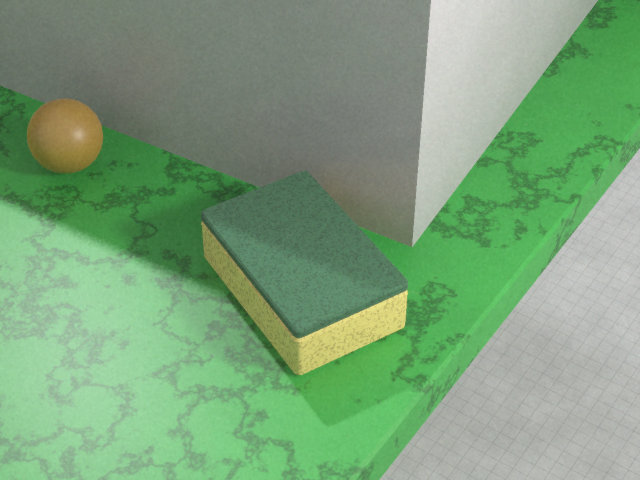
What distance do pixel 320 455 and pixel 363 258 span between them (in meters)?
0.104

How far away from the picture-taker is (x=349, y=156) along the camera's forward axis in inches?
26.66

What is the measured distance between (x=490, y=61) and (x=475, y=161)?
0.225 feet

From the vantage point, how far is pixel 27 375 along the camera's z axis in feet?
2.064

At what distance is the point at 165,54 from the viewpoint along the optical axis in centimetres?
70.2

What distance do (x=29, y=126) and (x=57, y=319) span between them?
0.126 meters

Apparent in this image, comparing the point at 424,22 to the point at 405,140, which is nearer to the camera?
the point at 424,22

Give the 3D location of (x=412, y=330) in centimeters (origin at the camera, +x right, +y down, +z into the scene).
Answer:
(4.7, 4.6, 65.2)

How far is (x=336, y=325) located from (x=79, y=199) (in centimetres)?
18.9

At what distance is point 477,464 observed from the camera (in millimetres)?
1495

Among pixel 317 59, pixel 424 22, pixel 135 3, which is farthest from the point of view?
pixel 135 3

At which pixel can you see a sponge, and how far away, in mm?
(304, 271), 634 mm

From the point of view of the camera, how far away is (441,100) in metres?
0.651

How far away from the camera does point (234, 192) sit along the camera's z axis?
0.728 metres

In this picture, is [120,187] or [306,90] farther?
[120,187]

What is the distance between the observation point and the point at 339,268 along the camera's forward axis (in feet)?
2.086

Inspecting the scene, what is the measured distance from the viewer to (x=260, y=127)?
2.294 ft

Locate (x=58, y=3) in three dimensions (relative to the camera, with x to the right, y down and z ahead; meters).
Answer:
(-0.148, -0.134, 0.722)
